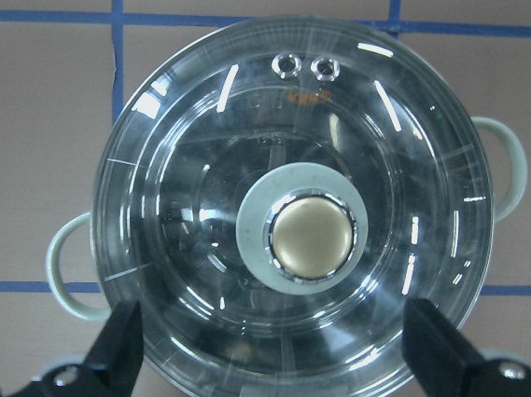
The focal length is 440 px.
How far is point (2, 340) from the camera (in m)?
0.40
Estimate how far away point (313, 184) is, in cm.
21.5
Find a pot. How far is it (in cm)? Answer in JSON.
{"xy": [293, 185], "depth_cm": 21.5}
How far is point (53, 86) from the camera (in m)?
0.38
